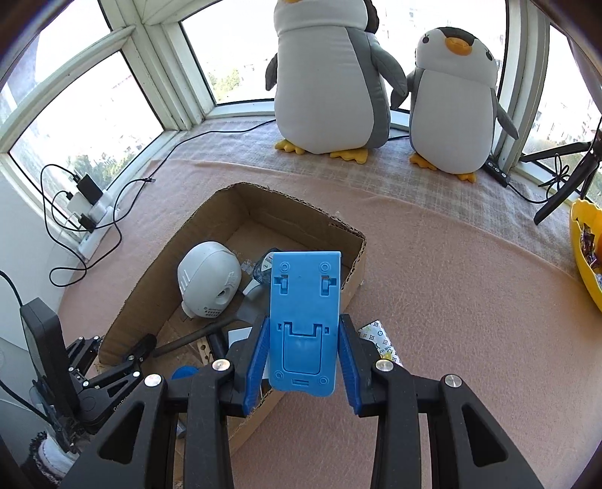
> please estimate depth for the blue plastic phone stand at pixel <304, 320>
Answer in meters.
About 0.109 meters
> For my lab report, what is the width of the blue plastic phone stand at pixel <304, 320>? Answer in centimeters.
About 3.4 centimeters
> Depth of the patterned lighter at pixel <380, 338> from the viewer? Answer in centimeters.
About 18.0 centimeters
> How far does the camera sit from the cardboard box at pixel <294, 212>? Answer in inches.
About 8.4 inches
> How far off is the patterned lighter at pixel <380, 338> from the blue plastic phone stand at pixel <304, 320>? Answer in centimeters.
About 10.3 centimeters
